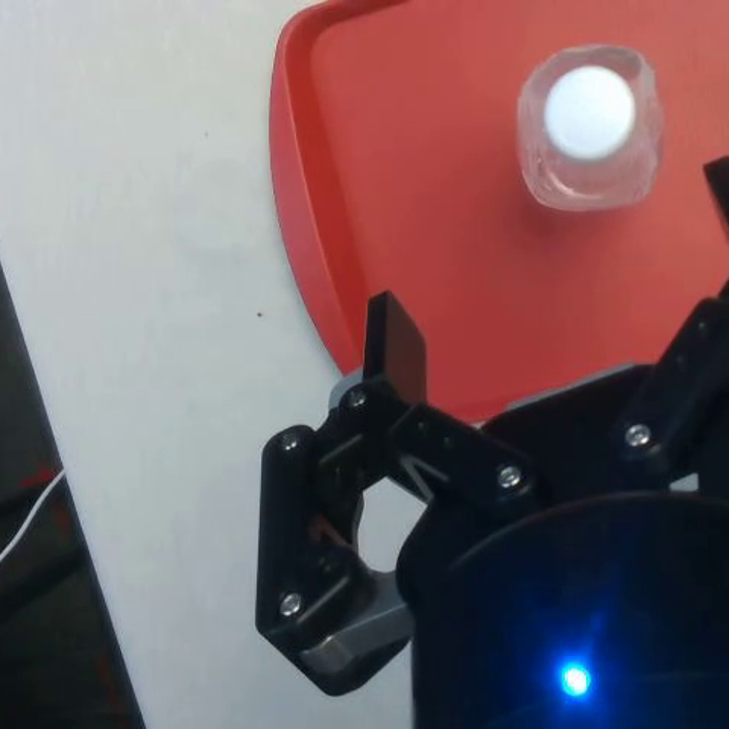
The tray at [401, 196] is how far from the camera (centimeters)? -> ~56.2 centimeters.
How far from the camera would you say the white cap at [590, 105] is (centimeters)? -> ~32.0 centimeters.
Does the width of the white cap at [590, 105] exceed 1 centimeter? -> Yep.
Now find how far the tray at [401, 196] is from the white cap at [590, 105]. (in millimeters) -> ~254 millimeters.
